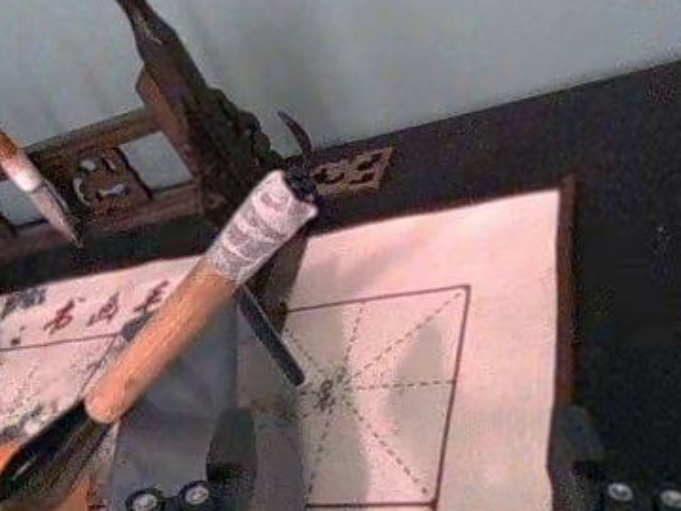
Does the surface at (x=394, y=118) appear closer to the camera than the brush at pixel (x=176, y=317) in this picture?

no

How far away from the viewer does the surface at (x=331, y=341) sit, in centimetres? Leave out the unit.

32.9

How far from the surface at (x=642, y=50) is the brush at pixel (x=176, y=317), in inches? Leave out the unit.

11.4

